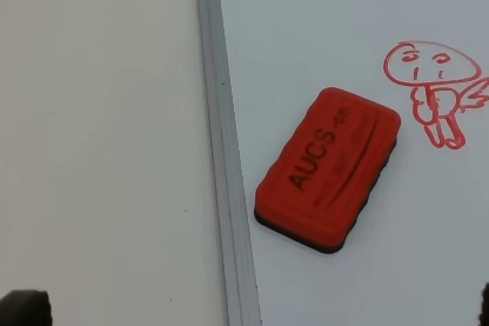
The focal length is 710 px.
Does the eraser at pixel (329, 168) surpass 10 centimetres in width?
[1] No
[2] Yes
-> [1]
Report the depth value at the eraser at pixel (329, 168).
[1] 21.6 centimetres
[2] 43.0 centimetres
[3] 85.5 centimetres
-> [2]
